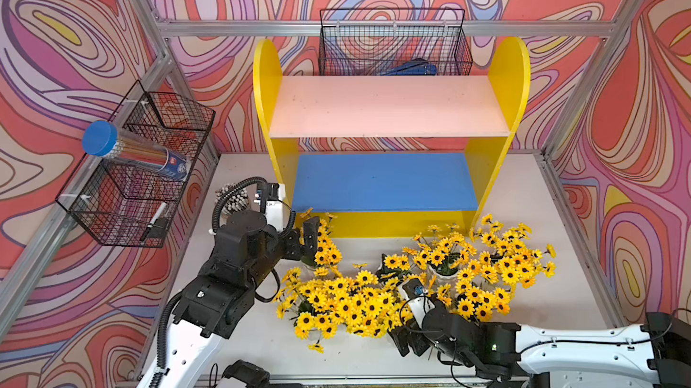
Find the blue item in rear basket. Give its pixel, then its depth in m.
(421, 66), 0.878 m
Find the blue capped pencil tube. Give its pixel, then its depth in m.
(100, 138), 0.640 m
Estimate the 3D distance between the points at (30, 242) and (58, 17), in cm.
40.4
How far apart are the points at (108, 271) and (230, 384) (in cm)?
38.5
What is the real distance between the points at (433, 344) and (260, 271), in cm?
31.5
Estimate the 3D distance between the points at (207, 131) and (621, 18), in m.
1.099
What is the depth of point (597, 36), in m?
0.922
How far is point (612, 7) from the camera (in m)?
0.887
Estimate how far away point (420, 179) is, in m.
0.957
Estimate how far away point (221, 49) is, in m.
0.969
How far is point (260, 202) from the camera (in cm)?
56.6
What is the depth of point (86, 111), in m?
0.699
